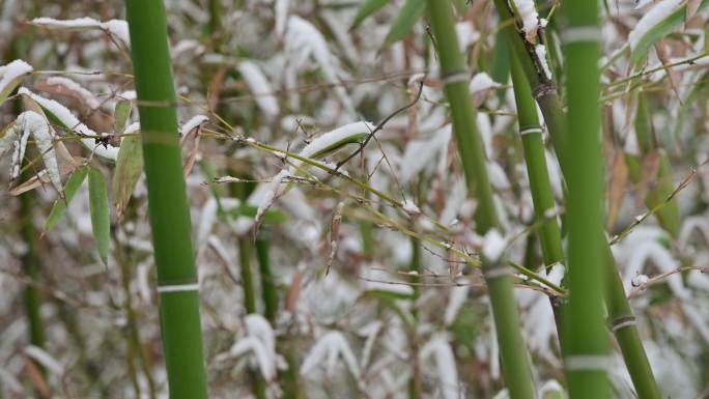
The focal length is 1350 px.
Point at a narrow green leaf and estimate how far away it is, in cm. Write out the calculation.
Position in the image: (100, 211)
Opposite edges: (94, 168), (105, 263)
Size in pixels = sqrt((105 - 94)**2 + (263 - 168)**2) = 96 px
Physical size ~ 8.0 cm
Depth = focal length * physical size / size in pixels = 1350 * 8.0 / 96 = 112.5 cm
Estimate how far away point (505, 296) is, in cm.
86.6
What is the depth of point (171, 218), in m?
0.96
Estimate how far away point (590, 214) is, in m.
0.81
